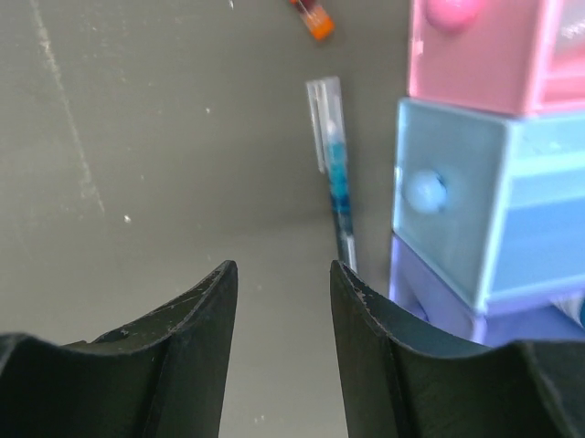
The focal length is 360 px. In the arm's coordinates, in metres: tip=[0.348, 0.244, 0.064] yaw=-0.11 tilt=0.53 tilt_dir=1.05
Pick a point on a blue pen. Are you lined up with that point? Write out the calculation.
Blue pen: at (324, 91)
Going straight down, the gripper lands at: (264, 227)
Offset right in the image ≈ 0.028 m
Offset up in the image ≈ 0.068 m
Image right, in the arm's axes = (cos(yaw), sin(yaw)) = (cos(-0.11), sin(-0.11)) = (0.994, -0.110)
Image up, in the arm's axes = (-sin(yaw), cos(yaw)) = (0.110, 0.994)
Move = offset right * image right + offset up * image up = 0.028 * (0.994, -0.110) + 0.068 * (0.110, 0.994) = (0.035, 0.065) m
Target = tip + move = (0.348, 0.244) + (0.035, 0.065) = (0.383, 0.309) m
Length of the move = sqrt(0.035^2 + 0.065^2) = 0.074 m
Lined up (within 0.02 m)? 0.074 >= 0.02, so no
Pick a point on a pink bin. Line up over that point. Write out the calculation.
Pink bin: at (506, 57)
Going straight down, the gripper lands at: (264, 227)
Offset right in the image ≈ 0.066 m
Offset up in the image ≈ 0.082 m
Image right, in the arm's axes = (cos(yaw), sin(yaw)) = (cos(-0.11), sin(-0.11)) = (0.994, -0.110)
Image up, in the arm's axes = (-sin(yaw), cos(yaw)) = (0.110, 0.994)
Move = offset right * image right + offset up * image up = 0.066 * (0.994, -0.110) + 0.082 * (0.110, 0.994) = (0.075, 0.074) m
Target = tip + move = (0.348, 0.244) + (0.075, 0.074) = (0.423, 0.318) m
Length of the move = sqrt(0.075^2 + 0.074^2) = 0.105 m
Lined up before moving (within 0.02 m)? 0.105 >= 0.02, so no
